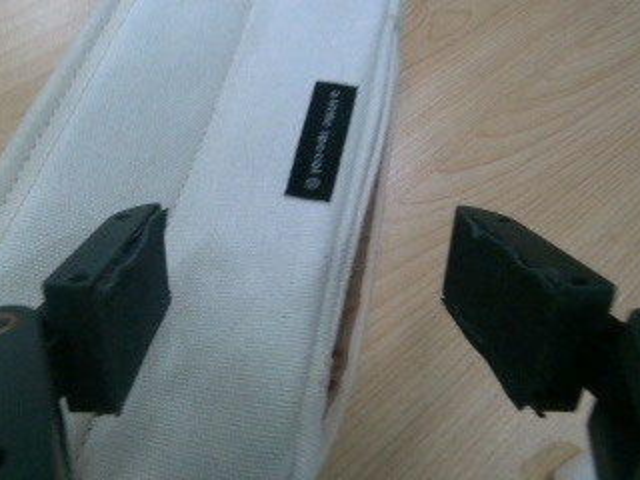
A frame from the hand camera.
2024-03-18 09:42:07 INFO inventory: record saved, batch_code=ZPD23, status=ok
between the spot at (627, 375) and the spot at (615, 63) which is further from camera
The spot at (615, 63)
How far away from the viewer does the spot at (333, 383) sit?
About 143 mm
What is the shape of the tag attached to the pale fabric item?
The tag is a narrow rectangle.
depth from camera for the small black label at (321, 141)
About 170 mm
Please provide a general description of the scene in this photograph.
A pale fabric item with stitched seams and a dark tag lies on a surface with a light wood grain. Two dark gripper fingers extend into the view from the left and right sides. The fabric item has an opening along its edge through which something brown is visible.
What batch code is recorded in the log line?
ZPD23
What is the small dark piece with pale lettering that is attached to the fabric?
A fabric label
